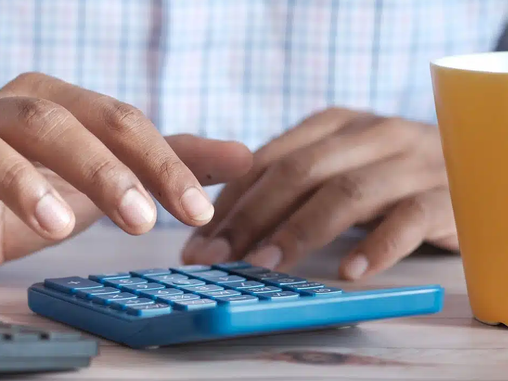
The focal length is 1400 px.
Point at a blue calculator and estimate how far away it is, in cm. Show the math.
Location: (216, 304)
Opposite edges: (28, 304), (442, 304)
Apparent size = 442 - 28 = 414 px
Real size ≈ 14.5 cm
Depth = focal length * real size / apparent size = 1400 * 14.5 / 414 = 49.0 cm
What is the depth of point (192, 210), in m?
0.525
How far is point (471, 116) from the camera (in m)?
0.494
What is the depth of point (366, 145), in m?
0.690
